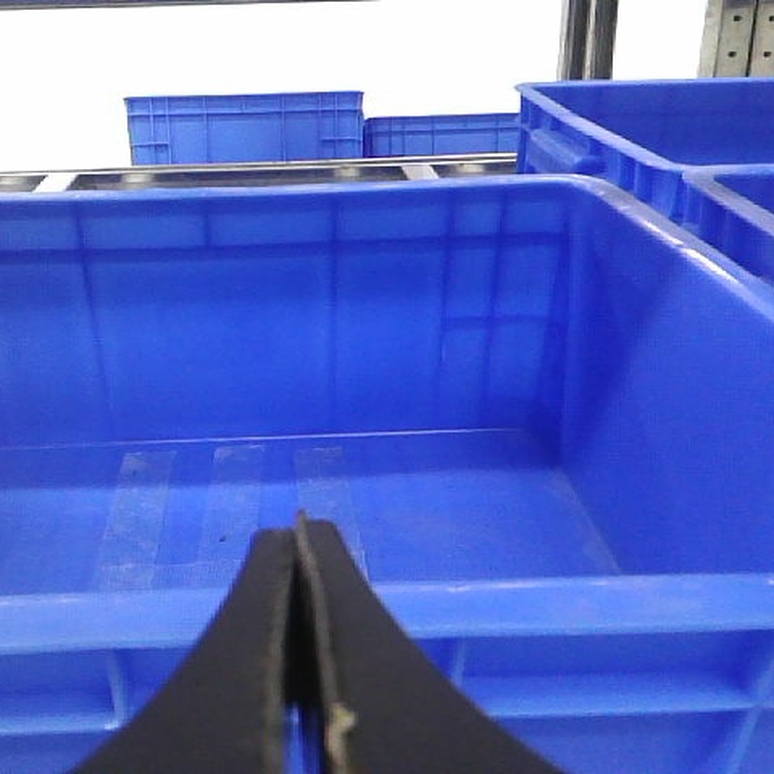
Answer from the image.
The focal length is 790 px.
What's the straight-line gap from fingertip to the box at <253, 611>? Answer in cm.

roughly 3.0 centimetres

